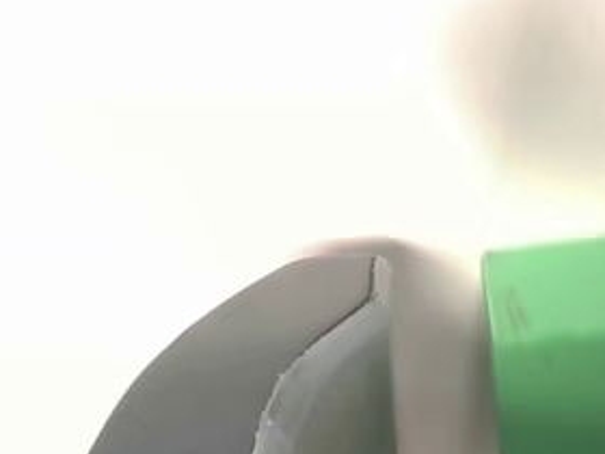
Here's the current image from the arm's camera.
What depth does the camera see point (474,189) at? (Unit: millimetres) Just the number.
143
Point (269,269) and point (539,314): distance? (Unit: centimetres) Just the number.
5.4
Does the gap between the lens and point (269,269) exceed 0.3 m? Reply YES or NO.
NO
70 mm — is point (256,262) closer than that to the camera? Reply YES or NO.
NO
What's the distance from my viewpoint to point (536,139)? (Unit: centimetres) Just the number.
13.9
